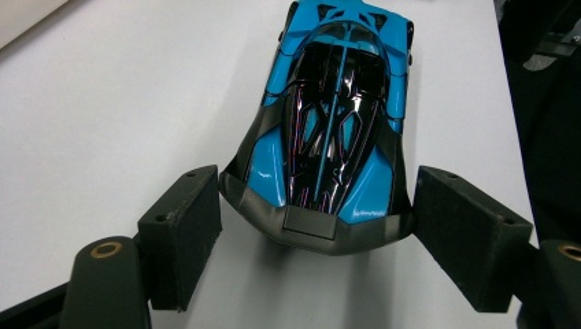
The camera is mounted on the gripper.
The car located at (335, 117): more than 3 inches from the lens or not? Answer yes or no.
yes
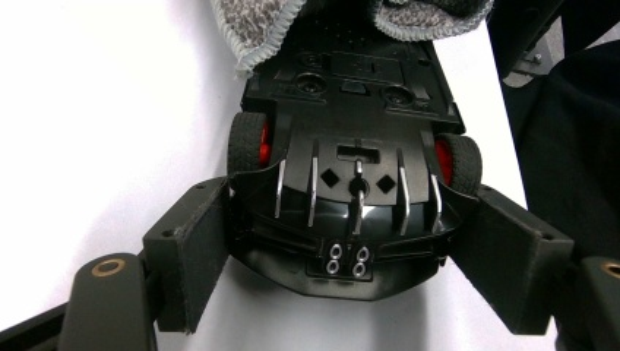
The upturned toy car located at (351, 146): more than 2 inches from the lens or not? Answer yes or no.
yes
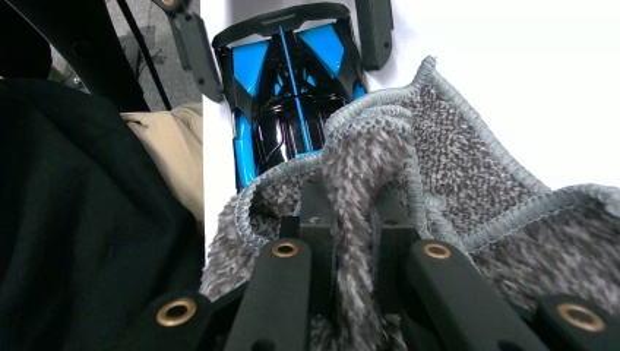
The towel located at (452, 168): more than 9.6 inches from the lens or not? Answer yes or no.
no
